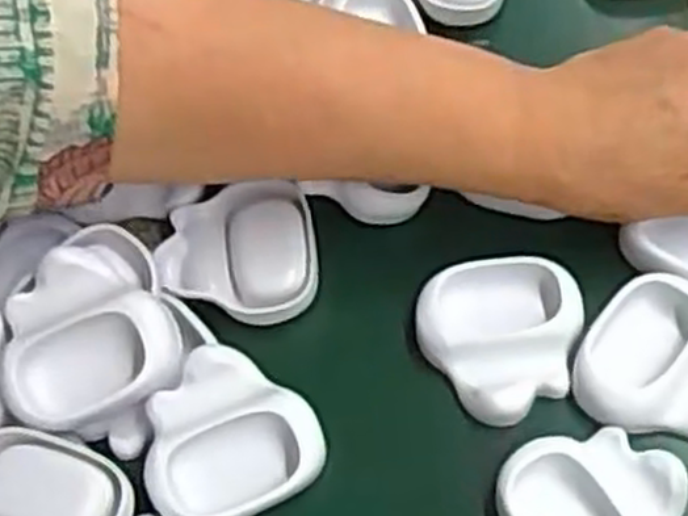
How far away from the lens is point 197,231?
1.393 feet

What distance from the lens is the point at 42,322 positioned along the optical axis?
38.0cm

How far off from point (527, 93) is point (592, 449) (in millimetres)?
128

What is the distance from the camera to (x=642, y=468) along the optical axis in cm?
35.2

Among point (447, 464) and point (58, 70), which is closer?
point (58, 70)

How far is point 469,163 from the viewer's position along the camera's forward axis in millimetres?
370

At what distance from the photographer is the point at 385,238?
1.404 feet

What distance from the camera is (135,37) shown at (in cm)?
34.6

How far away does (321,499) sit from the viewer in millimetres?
377

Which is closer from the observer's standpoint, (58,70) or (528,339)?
(58,70)

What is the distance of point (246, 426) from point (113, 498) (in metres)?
0.05

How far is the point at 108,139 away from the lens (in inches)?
14.17

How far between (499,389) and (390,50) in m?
0.13

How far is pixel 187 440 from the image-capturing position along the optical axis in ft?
1.21

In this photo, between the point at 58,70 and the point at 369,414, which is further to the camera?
the point at 369,414

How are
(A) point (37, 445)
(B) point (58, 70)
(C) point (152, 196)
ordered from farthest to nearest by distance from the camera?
(C) point (152, 196)
(A) point (37, 445)
(B) point (58, 70)

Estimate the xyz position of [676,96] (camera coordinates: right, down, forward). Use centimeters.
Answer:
(11.8, -5.7, 36.2)

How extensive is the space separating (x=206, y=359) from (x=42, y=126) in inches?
3.88

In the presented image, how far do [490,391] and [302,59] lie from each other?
0.14 metres

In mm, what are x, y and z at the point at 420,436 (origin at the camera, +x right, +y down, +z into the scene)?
(29, 66, 383)

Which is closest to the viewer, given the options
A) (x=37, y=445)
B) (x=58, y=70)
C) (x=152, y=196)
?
(x=58, y=70)

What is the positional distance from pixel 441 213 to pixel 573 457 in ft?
0.41

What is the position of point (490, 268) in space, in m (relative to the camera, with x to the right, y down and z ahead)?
(0.057, 0.004, 0.399)
